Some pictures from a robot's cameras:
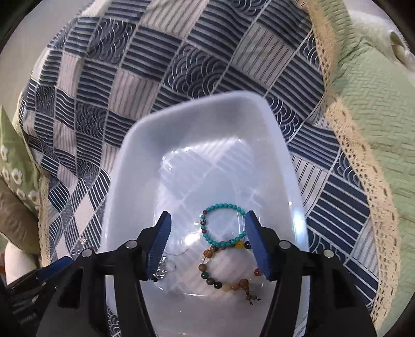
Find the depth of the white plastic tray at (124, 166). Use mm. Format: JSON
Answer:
{"result_mm": 203}
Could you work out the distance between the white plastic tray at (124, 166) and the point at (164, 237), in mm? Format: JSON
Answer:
{"result_mm": 144}
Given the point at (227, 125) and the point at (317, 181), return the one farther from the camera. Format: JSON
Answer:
{"result": "point at (227, 125)"}
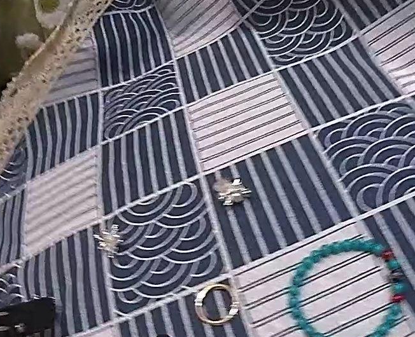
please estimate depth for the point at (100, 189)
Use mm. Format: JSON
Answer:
{"result_mm": 281}
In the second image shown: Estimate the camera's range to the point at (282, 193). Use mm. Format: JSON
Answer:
{"result_mm": 230}
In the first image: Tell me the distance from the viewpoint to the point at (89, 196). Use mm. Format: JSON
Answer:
{"result_mm": 296}
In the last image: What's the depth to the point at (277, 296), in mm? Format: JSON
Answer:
{"result_mm": 191}
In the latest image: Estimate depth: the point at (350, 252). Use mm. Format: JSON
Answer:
{"result_mm": 192}
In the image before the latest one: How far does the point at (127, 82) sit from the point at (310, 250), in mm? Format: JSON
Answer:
{"result_mm": 327}
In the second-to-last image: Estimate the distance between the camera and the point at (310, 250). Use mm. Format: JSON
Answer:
{"result_mm": 133}
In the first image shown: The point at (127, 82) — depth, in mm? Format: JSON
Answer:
{"result_mm": 191}
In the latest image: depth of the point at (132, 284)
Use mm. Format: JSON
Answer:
{"result_mm": 225}
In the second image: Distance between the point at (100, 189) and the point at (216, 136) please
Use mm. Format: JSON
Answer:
{"result_mm": 92}
